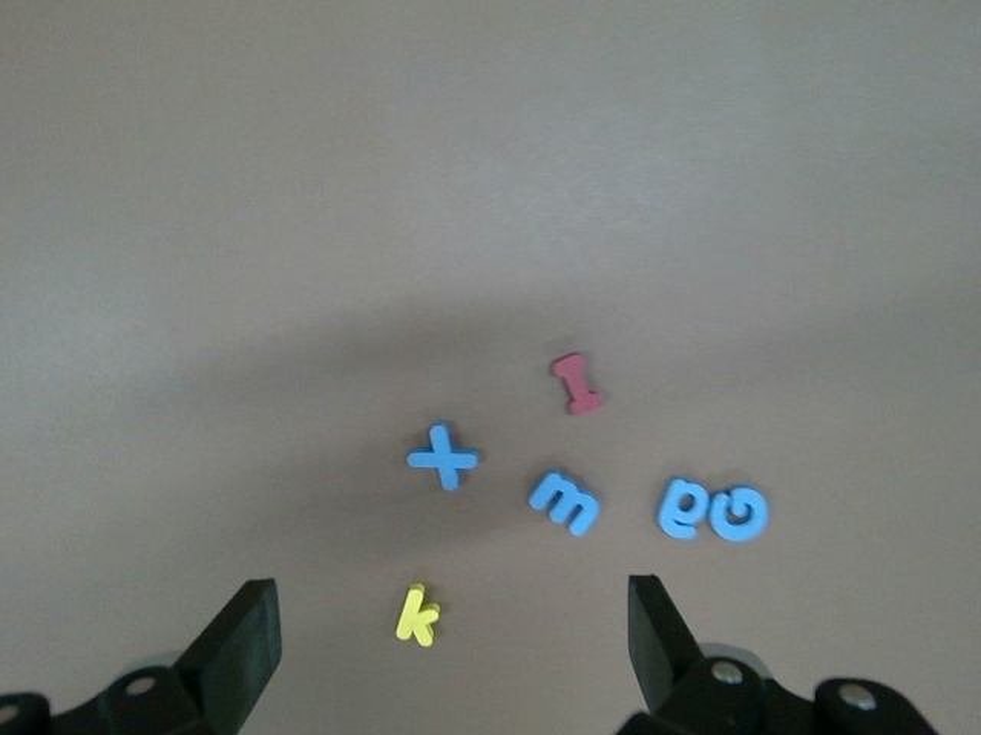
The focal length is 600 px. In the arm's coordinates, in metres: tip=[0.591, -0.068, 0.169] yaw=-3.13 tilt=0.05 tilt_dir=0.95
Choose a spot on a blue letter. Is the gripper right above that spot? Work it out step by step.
Blue letter: pixel (676, 521)
Spot straight below the gripper: (480, 431)
Gap right in the image ≈ 0.109 m
Gap up in the image ≈ -0.052 m
Image right, in the arm's axes = (cos(yaw), sin(yaw)) = (cos(-3.13), sin(-3.13)) = (-1.000, -0.012)
Image up, in the arm's axes = (-sin(yaw), cos(yaw)) = (0.012, -1.000)
Move = gap right · image right + gap up · image up = 0.109 · (-1.000, -0.012) + (-0.052) · (0.012, -1.000) = (-0.110, 0.051) m
Target = tip + move = (0.591, -0.068) + (-0.110, 0.051) = (0.481, -0.017) m
Length of the move = √((-0.110)² + 0.051²) = 0.121 m
Lined up (within 0.02 m)? 0.121 ≥ 0.02, so no
